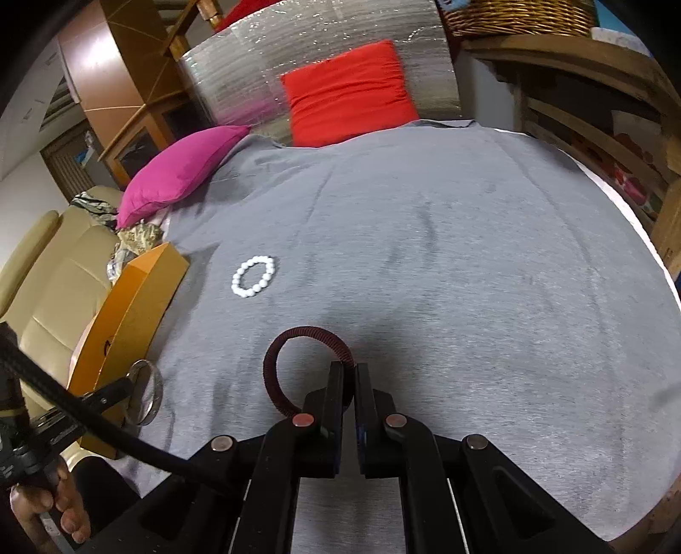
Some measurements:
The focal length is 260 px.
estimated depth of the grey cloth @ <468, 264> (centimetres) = 22.5
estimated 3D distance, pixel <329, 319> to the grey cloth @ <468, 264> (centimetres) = 14.0
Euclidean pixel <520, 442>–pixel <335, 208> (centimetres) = 34.5
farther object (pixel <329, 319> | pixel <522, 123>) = pixel <522, 123>
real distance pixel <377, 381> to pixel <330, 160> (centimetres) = 47.6
